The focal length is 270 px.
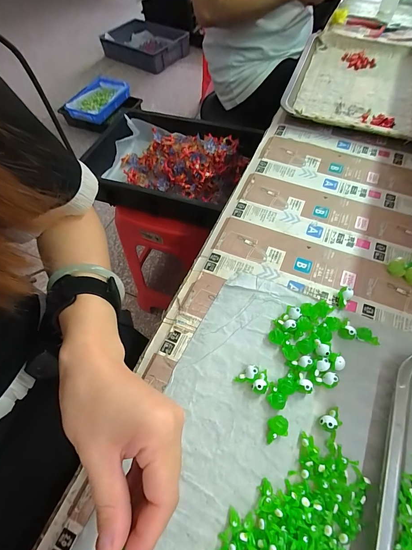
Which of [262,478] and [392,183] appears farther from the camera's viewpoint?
[392,183]

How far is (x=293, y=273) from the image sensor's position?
1.099 ft

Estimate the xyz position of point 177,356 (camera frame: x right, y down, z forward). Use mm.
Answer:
(-30, 89, 285)

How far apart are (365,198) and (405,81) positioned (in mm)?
328

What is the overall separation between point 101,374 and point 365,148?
1.643 ft

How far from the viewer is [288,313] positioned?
29.5cm

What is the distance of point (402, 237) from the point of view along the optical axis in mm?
358

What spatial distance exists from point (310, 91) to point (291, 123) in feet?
0.359

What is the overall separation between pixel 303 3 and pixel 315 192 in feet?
2.257

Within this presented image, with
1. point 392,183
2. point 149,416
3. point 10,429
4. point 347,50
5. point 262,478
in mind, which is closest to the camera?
point 149,416

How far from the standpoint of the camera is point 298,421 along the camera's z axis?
0.794 ft

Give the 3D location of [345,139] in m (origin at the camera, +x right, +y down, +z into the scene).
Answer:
(0.226, -0.212, 0.463)

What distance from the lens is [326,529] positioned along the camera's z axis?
0.623ft

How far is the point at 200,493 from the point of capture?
216 mm

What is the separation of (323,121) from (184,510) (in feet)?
1.803

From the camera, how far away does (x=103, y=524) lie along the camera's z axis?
5.02 inches

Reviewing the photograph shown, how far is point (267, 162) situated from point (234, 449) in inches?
15.62

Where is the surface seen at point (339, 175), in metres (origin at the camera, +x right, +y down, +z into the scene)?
(0.201, -0.144, 0.423)

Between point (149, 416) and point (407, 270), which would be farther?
point (407, 270)

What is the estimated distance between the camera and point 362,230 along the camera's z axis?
36.6 centimetres

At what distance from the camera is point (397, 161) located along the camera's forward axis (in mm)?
438

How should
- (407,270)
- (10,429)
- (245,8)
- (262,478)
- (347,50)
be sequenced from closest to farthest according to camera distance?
(262,478), (10,429), (407,270), (347,50), (245,8)

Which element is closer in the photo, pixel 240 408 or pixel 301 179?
pixel 240 408
